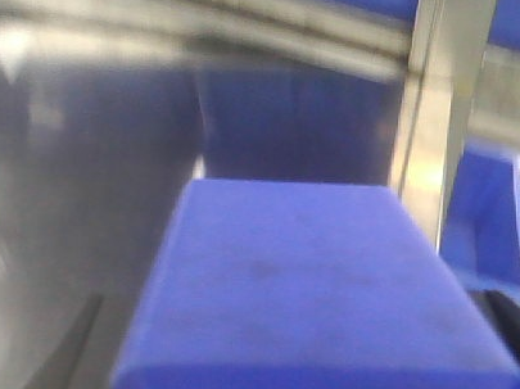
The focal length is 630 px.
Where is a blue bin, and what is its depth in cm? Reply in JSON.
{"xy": [307, 351], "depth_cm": 7.2}
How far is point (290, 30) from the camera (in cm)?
63.1
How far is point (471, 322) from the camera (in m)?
0.078
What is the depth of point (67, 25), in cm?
64.0
